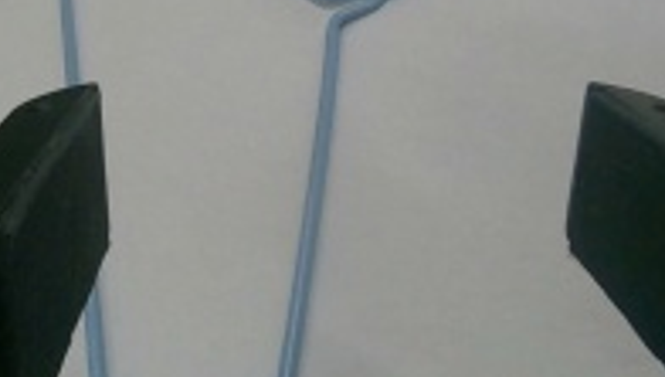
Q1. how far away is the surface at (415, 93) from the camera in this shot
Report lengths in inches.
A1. It's roughly 9.1 in from the lens.

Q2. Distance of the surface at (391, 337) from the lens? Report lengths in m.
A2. It's roughly 0.196 m from the lens.

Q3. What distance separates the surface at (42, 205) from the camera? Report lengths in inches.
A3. The camera is 2.9 in from the surface at (42, 205).

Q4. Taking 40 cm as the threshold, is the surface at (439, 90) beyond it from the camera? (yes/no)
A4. no

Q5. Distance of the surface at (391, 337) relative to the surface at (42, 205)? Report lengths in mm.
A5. approx 135 mm

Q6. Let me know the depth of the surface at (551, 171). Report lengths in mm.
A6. I'd say 209 mm.

